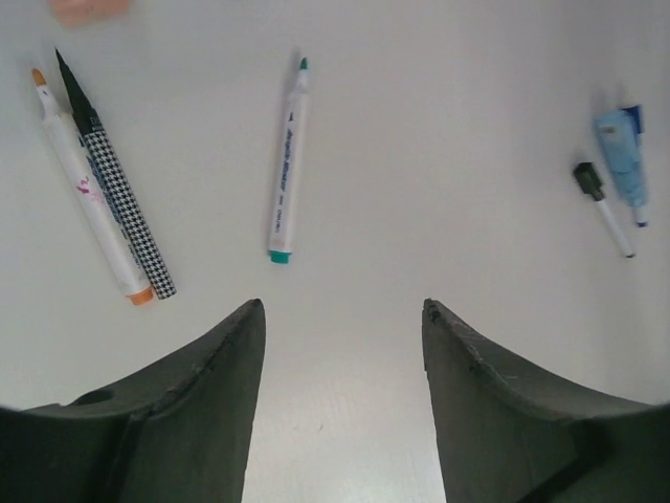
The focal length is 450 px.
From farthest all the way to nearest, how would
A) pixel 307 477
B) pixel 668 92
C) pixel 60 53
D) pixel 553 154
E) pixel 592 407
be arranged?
pixel 668 92 → pixel 553 154 → pixel 307 477 → pixel 60 53 → pixel 592 407

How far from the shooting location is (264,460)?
26.7 cm

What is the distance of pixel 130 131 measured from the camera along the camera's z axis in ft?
0.711

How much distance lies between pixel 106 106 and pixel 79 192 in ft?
0.138

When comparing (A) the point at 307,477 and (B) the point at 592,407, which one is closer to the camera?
(B) the point at 592,407

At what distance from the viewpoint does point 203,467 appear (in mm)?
85

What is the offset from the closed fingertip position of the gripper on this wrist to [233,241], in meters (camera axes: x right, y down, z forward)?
(-0.057, -0.024, 0.095)

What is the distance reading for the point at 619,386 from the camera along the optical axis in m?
0.407

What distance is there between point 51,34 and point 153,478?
0.211m

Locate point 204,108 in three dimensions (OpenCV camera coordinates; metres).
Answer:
(-0.066, -0.072, 0.229)

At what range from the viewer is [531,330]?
34.8cm

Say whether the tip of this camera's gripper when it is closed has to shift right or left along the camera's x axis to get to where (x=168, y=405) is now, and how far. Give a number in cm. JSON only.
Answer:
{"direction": "left", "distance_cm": 2.8}

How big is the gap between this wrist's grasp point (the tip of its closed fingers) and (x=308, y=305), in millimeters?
119

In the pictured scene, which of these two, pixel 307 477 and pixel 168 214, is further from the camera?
pixel 307 477

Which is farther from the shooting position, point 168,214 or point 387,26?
point 387,26

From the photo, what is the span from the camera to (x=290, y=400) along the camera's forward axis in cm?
26.9

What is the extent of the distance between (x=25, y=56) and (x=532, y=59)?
0.304 metres

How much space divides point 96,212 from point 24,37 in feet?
0.259

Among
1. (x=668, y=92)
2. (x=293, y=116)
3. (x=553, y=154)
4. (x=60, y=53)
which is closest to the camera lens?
(x=60, y=53)

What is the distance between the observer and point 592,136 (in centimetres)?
35.1

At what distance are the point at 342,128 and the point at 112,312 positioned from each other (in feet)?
0.517

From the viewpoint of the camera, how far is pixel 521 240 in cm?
33.2

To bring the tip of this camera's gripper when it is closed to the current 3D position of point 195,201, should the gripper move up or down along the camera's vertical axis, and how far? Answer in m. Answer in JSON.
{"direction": "up", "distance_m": 0.044}

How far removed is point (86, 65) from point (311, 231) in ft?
0.443

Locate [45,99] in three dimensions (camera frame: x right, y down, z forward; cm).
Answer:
(-12.6, -6.6, 19.7)

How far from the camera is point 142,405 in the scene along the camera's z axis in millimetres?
66

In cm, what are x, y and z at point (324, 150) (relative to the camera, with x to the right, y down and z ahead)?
(-0.6, -5.8, 25.9)
